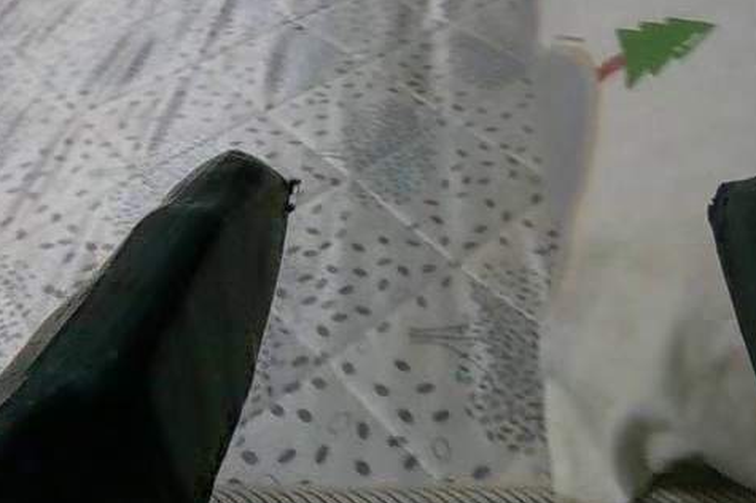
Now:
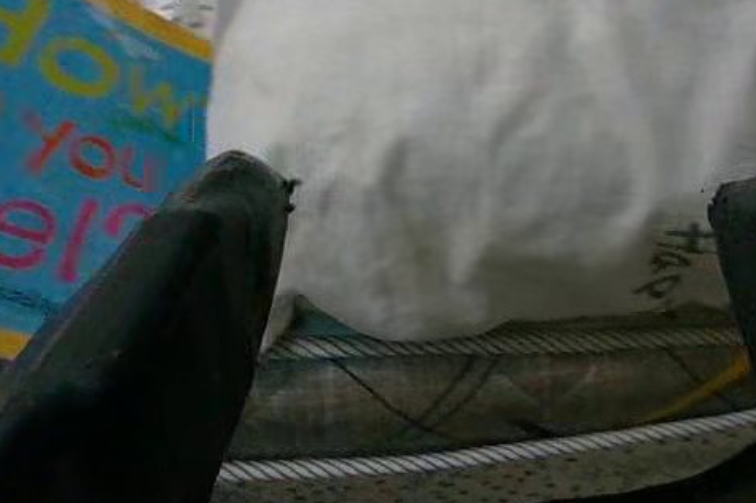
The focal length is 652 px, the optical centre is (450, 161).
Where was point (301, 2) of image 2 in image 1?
[659, 184]
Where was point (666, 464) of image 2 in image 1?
out of view
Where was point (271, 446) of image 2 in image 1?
out of view
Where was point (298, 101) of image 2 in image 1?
[680, 276]
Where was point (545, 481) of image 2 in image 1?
out of view
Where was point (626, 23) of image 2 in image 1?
out of view
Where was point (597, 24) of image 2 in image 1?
out of view
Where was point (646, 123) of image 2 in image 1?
out of view
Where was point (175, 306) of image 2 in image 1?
on the gripper
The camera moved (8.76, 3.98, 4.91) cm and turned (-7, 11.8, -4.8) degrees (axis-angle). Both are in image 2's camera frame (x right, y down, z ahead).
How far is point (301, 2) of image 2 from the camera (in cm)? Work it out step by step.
In image 1: (659, 184)
Lens distortion: small
Corrected for the turn = (659, 184) rotated by (7, -11.8, 4.8) degrees = (519, 116)
Shift in x = 519 - 301 = 218 px
Pixels from centre = 519 - 450 = 69 px
Depth = (focal length * move right - pixels from centre * move ahead) / shift = (652 * 8.76 - 69 * 4.91) / 218 = (5711.52 - 338.79) / 218 = 5372.73 / 218 = 24.6 cm
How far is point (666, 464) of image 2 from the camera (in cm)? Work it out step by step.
In image 1: out of view, so can't triangulate
Depth by eye ≈ 37.9 cm
